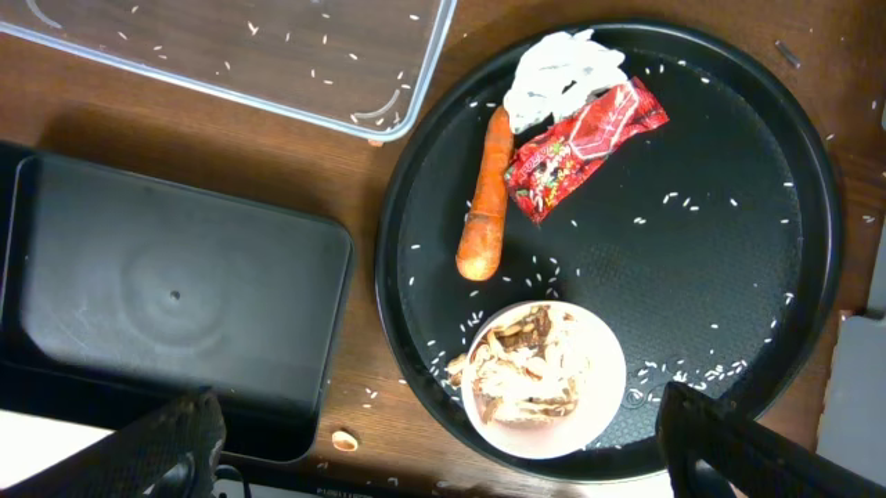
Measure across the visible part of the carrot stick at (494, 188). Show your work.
Physical size ~ 11.3 cm
Endpoints: (472, 279), (509, 129)
Apparent size = sqrt((509 - 472)**2 + (279 - 129)**2) = 154 px
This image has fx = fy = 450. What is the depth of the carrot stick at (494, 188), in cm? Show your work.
Distance from the camera = focal length * physical size / apparent size = 450 * 11.3 / 154 = 33.0 cm
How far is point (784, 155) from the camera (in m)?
0.353
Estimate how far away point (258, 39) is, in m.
0.328
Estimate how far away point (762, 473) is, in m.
0.066
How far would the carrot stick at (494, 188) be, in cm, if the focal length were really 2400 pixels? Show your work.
Distance from the camera = focal length * physical size / apparent size = 2400 * 11.3 / 154 = 176.1 cm
